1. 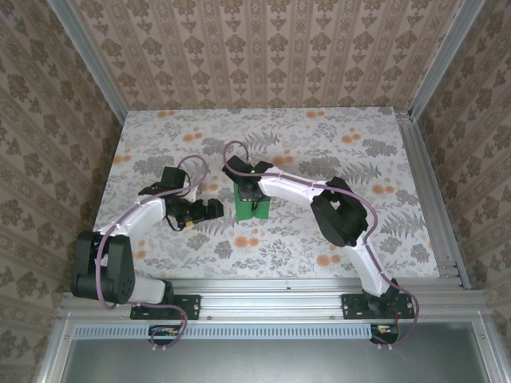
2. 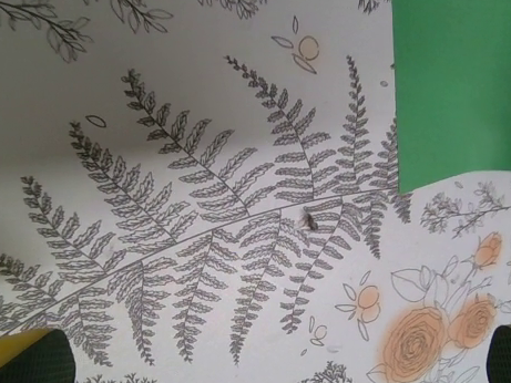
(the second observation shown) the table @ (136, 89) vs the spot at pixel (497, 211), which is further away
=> The spot at pixel (497, 211).
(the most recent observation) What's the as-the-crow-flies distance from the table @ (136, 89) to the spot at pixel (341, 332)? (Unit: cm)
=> Approx. 12.0 cm.
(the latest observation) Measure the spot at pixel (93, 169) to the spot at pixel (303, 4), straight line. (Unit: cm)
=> Approx. 8.0 cm.
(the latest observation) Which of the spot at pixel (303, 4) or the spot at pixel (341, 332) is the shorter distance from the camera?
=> The spot at pixel (303, 4).
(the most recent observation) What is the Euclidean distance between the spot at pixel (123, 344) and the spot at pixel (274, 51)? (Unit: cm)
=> Approx. 10.1 cm.
